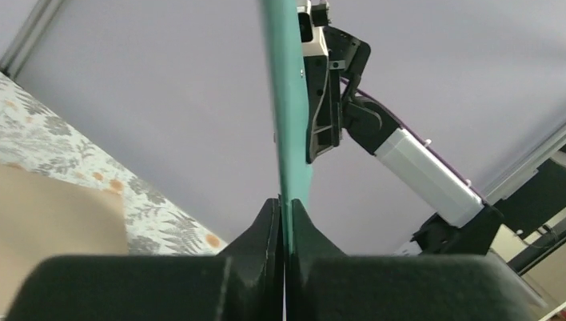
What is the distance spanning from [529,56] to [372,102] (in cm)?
52.4

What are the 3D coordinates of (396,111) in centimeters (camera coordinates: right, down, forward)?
(25.7, -11.1, 77.3)

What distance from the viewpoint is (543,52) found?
724mm

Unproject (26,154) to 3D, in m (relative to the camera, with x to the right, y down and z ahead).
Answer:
(-0.441, -0.011, 0.596)

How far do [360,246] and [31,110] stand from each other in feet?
2.653

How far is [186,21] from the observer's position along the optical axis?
74.2 centimetres

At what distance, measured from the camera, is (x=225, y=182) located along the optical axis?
2.810ft

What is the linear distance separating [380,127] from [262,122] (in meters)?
0.402

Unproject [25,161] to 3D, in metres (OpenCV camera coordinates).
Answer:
(-0.432, 0.001, 0.582)

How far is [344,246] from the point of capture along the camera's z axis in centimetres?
91.2

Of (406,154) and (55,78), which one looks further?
(55,78)

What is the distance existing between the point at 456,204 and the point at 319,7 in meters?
0.338

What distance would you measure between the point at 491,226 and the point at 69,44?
88.3 cm

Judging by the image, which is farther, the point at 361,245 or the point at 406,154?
the point at 361,245

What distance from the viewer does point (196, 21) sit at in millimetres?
742

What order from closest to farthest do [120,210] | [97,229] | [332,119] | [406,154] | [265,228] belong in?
[265,228] < [332,119] < [406,154] < [97,229] < [120,210]

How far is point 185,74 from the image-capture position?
0.777 metres

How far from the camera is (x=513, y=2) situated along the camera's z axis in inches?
27.35

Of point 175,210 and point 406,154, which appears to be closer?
point 406,154

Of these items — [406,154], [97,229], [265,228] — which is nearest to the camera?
[265,228]

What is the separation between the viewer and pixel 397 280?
0.033 m

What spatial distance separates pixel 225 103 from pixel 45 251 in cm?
45.4

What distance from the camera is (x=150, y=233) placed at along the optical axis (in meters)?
0.662
